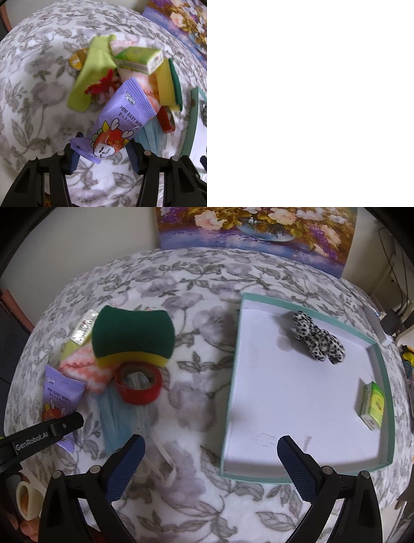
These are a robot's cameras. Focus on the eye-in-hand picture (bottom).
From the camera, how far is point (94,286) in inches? 12 inches
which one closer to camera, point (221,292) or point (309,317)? point (309,317)
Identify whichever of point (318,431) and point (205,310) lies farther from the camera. point (205,310)
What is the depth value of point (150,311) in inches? 7 inches
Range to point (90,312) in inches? 5 inches
